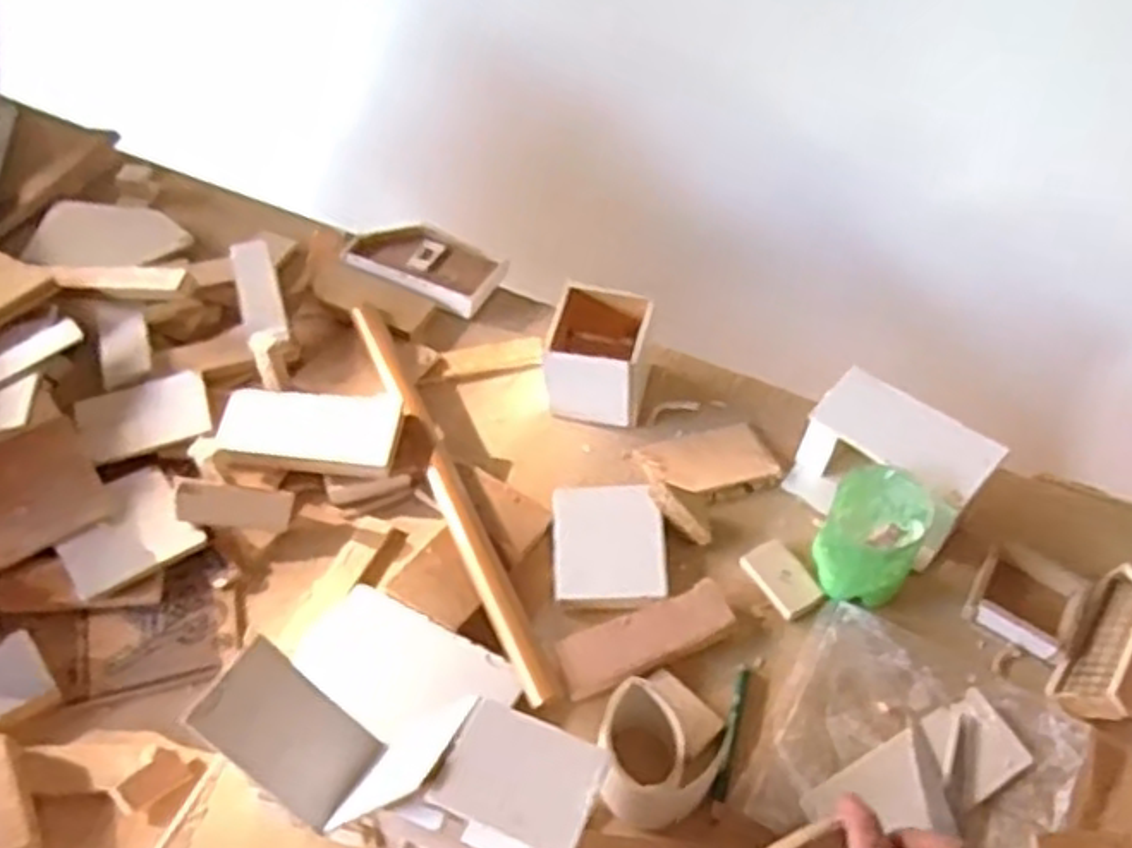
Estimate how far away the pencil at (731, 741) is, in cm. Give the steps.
Opposite edges: (748, 665), (713, 819)
Physical size across the view ~ 8.7 cm
Size in pixels = sqrt((748 - 713)**2 + (819 - 665)**2) = 158 px
Focal length ~ 990 px
Depth = focal length * physical size / size in pixels = 990 * 8.7 / 158 = 54.5 cm
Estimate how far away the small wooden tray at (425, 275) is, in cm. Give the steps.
Opposite edges: (356, 236), (489, 298)
Physical size across the view ~ 11.1 cm
Size in pixels = sqrt((489 - 356)**2 + (298 - 236)**2) = 147 px
Depth = focal length * physical size / size in pixels = 990 * 11.1 / 147 = 74.8 cm
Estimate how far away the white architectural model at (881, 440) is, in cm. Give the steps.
Opposite edges: (809, 413), (966, 506)
Physical size across the view ~ 11.7 cm
Size in pixels = sqrt((966 - 809)**2 + (506 - 413)**2) = 182 px
Depth = focal length * physical size / size in pixels = 990 * 11.7 / 182 = 63.6 cm
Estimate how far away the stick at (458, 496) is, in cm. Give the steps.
Opposite edges: (359, 306), (549, 706)
Physical size across the view ~ 27.6 cm
Size in pixels = sqrt((549 - 359)**2 + (706 - 306)**2) = 443 px
Depth = focal length * physical size / size in pixels = 990 * 27.6 / 443 = 61.7 cm
